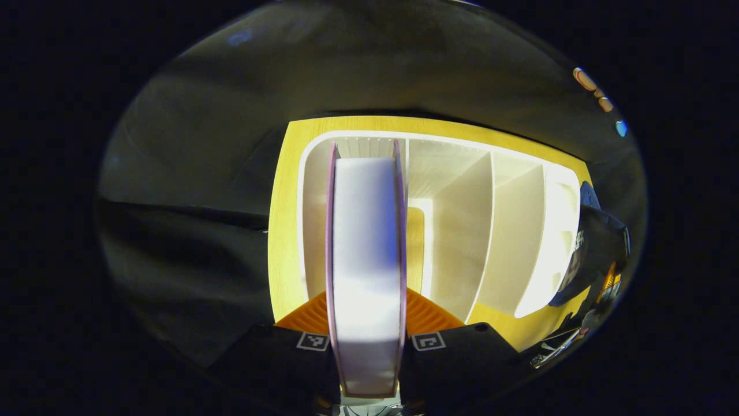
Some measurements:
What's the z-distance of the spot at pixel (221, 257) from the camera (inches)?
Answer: 15.3 in
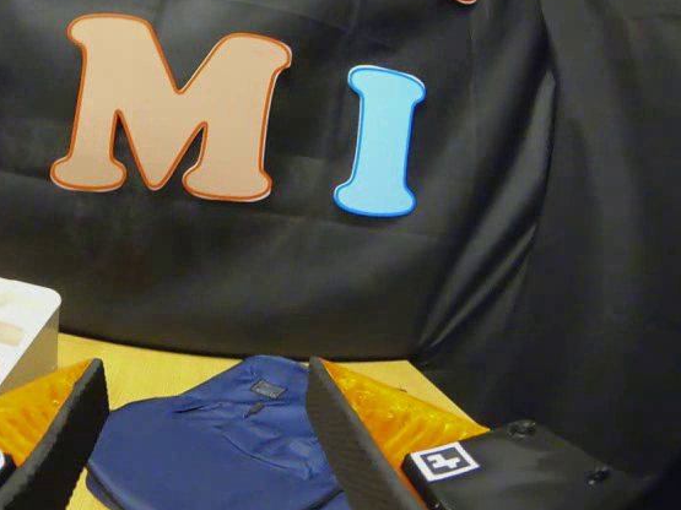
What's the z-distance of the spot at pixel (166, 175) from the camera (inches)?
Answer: 21.2 in
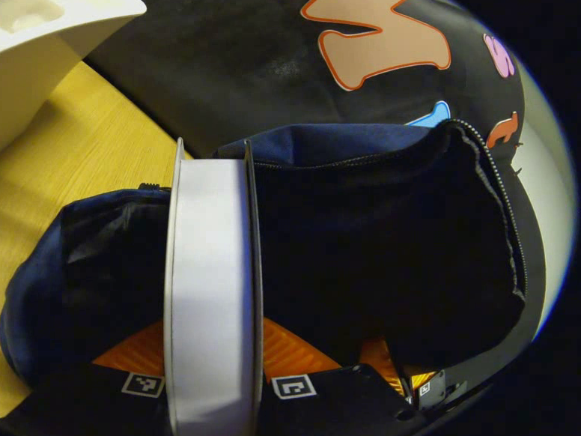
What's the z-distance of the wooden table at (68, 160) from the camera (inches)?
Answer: 6.9 in
